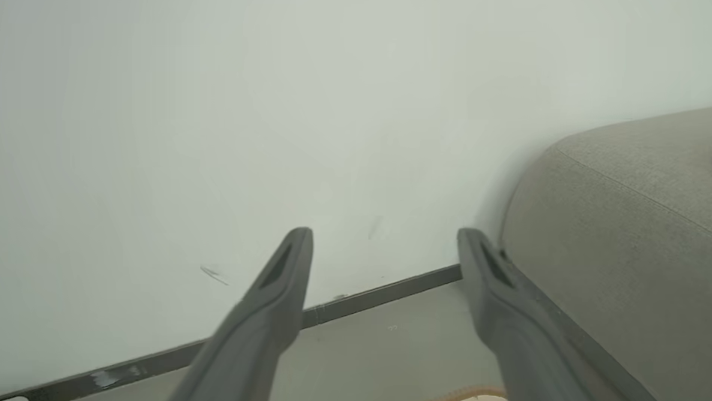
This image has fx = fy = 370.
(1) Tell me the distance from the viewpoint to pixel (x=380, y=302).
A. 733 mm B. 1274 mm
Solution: A
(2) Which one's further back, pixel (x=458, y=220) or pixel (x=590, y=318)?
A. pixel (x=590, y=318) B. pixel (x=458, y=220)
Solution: B
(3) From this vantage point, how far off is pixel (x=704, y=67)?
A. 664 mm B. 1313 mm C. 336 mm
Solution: A
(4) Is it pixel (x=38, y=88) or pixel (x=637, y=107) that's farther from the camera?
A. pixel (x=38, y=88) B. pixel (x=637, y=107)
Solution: B
